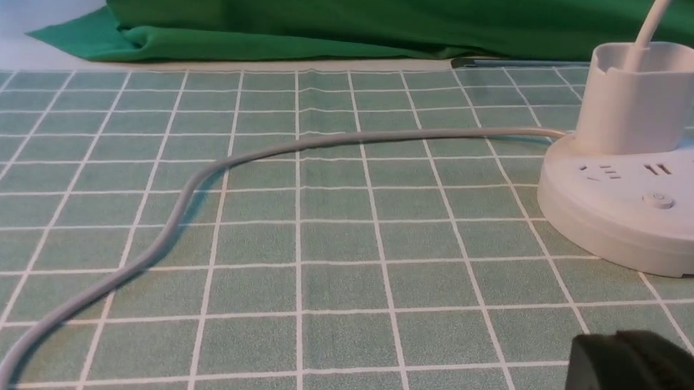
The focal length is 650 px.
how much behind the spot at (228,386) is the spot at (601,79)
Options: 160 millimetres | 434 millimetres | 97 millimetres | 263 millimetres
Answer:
97 millimetres
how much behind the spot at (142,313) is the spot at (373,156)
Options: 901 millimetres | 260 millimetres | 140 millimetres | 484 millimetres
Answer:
140 millimetres
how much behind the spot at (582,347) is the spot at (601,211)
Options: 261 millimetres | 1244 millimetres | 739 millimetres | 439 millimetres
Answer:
261 millimetres
